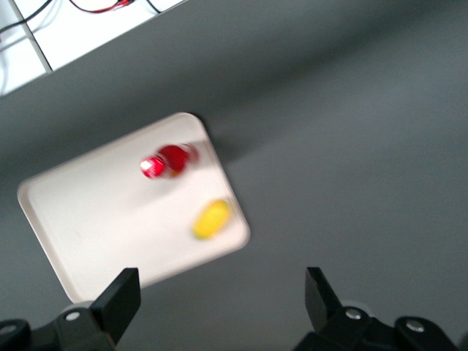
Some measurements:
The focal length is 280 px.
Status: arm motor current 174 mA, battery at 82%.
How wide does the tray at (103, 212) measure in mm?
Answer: 376 millimetres
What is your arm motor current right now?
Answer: My arm motor current is 174 mA.
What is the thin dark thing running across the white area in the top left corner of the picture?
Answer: It looks like a cable.
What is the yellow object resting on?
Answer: The white tray
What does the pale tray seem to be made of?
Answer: Probably plastic
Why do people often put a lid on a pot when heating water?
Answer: A lid keeps the heat in, so the water boils faster.
